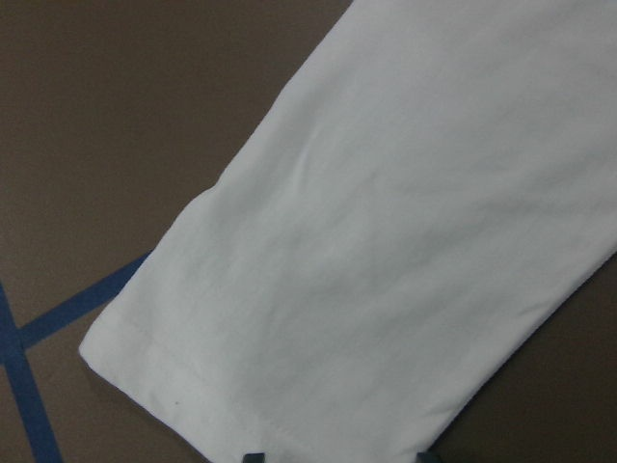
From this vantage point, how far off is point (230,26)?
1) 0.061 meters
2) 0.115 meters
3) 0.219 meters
3)

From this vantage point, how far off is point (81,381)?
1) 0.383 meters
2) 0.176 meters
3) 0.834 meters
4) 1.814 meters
2)

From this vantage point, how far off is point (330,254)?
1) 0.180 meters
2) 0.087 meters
1)

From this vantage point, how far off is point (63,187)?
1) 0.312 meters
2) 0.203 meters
2)

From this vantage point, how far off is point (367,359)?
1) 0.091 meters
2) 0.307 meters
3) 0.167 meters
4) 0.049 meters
3)

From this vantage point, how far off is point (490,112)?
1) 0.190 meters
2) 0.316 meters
1)

